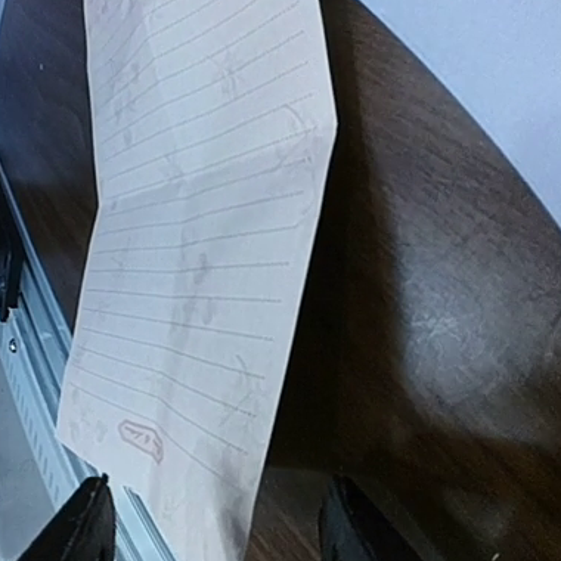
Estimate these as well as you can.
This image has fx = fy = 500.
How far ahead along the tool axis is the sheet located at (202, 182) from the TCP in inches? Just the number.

3.1

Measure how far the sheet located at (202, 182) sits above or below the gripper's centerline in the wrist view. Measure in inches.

up 1.7

